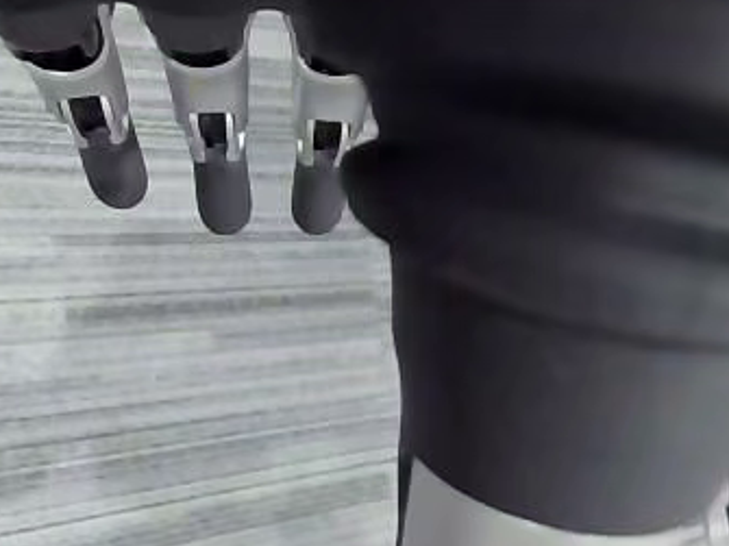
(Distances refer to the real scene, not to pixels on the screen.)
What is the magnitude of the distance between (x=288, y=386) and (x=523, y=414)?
61.3cm

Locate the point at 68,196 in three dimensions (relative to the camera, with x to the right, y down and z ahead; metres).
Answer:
(-0.271, -0.069, 0.596)

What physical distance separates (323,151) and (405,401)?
100 mm

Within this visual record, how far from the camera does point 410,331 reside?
69 mm

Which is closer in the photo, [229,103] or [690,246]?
[690,246]

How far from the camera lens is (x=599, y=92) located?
0.054m

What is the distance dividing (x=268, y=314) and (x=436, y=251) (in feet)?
2.014

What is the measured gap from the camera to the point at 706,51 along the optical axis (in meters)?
0.052

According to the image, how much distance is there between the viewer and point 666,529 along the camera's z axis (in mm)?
70

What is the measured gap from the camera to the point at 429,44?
2.29 inches

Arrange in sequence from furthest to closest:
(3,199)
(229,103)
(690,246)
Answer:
(3,199)
(229,103)
(690,246)

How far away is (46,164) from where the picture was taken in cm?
59.3

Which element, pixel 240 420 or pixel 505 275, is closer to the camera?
pixel 505 275

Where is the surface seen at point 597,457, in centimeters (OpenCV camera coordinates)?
(2.2, 1.8, 6.3)

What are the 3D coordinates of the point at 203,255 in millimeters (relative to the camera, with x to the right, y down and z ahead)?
(-161, -17, 644)

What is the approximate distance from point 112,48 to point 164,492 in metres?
0.543

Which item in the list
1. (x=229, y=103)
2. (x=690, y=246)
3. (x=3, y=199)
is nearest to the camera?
(x=690, y=246)

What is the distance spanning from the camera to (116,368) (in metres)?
0.591

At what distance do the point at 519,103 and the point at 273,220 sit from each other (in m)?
0.638

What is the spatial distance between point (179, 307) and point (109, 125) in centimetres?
49.4

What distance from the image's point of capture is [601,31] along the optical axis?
0.173 ft

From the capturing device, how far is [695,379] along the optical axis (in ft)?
0.199

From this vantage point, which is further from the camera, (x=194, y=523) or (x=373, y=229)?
(x=194, y=523)
